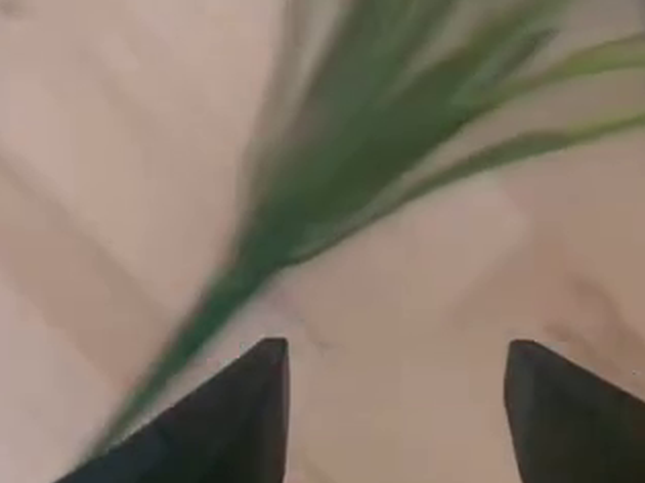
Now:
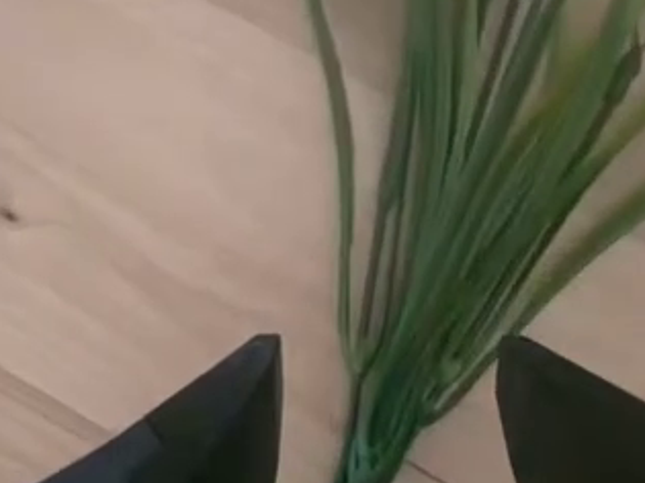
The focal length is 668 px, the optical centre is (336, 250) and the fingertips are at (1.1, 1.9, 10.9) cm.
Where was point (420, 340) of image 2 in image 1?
[300, 201]
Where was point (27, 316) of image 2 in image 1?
[7, 91]
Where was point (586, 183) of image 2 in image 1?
[470, 122]
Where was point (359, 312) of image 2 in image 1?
[263, 162]
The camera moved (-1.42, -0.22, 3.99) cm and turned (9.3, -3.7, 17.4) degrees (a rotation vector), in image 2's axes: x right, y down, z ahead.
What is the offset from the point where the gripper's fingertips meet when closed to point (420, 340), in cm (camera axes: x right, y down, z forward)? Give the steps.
In image 1: (300, 201)
Lens distortion: small
Corrected for the turn = (300, 201) rotated by (-9.3, 3.7, -17.4) degrees = (346, 315)
Shift in x = 346 − 420 = -74 px
Pixels from centre = 346 − 336 = 10 px
Depth = (focal length × move right − pixels from centre × move ahead) / shift = (668 × (-1.42) − 10 × 3.99) / (-74) = (-948.56 − 39.9) / (-74) = -988.46 / (-74) = 13.4 cm
Right of the camera = (x − centre x) × depth / focal length = (420 − 336) × 13.4 / 668 = 1.7 cm
Down from the camera = (y − centre y) × depth / focal length = (340 − 250) × 13.4 / 668 = 1.8 cm
From the fingertips = (right, down, depth) − fingertips = (1.7, 1.8, 13.4) − (1.1, 1.9, 10.9) = (0.6, -0.1, 2.5) cm
Would closing now pinch that exact spot? no
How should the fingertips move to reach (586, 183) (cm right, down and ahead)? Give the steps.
In image 1: (470, 122)
Lens distortion: small
Corrected for the turn = (470, 122) rotated by (-9.3, 3.7, -17.4) degrees = (483, 189)
Shift in x = 483 − 586 = -103 px
Pixels from centre = 483 − 336 = 147 px
Depth = (focal length × move right − pixels from centre × move ahead) / shift = (668 × (-1.42) − 147 × 3.99) / (-103) = (-948.56 − 586.53) / (-103) = -1535.09 / (-103) = 14.9 cm
Right of the camera = (x − centre x) × depth / focal length = (586 − 336) × 14.9 / 668 = 5.6 cm
Down from the camera = (y − centre y) × depth / focal length = (183 − 250) × 14.9 / 668 = -1.5 cm
From the fingertips = (right, down, depth) − fingertips = (5.6, -1.5, 14.9) − (1.1, 1.9, 10.9) = (4.5, -3.4, 4.0) cm
Would closing now pinch that exact spot? no
